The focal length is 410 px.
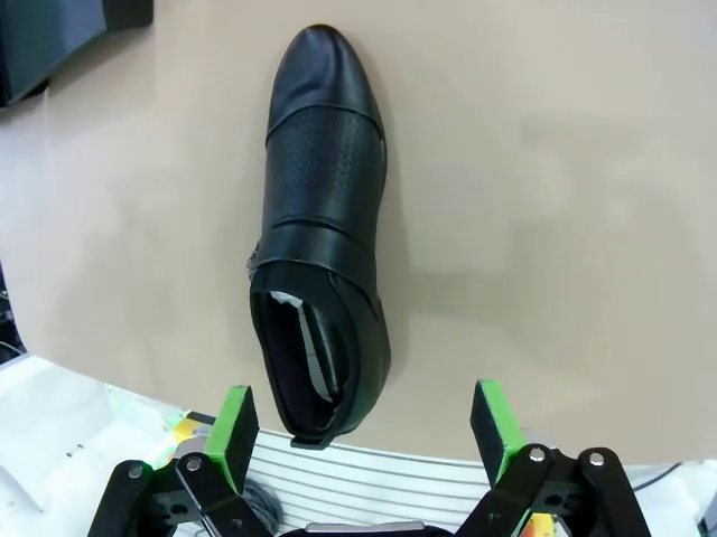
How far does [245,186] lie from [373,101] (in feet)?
0.42

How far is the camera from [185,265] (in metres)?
0.36

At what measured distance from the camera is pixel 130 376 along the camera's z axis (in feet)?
1.45

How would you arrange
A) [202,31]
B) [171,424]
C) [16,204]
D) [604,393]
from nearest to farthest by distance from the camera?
[604,393]
[202,31]
[16,204]
[171,424]

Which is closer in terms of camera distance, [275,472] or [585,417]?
[585,417]

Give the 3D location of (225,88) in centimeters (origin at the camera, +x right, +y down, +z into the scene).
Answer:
(-10.9, -15.4, 29.7)

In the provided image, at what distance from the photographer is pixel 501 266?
0.27 m

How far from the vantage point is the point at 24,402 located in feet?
4.04

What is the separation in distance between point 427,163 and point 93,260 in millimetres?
390

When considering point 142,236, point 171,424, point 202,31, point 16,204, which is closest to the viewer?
point 202,31

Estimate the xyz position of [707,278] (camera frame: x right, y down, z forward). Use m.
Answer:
(0.249, 0.001, 0.214)

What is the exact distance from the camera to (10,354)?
200.2cm

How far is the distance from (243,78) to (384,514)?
23.33 inches

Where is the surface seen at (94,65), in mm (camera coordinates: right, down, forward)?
(-293, -235, 339)

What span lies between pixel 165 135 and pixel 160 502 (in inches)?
13.12

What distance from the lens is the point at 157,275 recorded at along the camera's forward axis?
374 millimetres

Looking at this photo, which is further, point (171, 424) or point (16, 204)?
point (171, 424)

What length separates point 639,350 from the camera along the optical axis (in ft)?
0.80

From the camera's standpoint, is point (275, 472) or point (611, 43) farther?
point (275, 472)

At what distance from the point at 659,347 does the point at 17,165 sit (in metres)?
0.79

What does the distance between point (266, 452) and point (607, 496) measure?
23.60 inches

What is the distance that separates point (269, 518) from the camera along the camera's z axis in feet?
1.99

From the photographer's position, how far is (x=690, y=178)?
0.20 meters
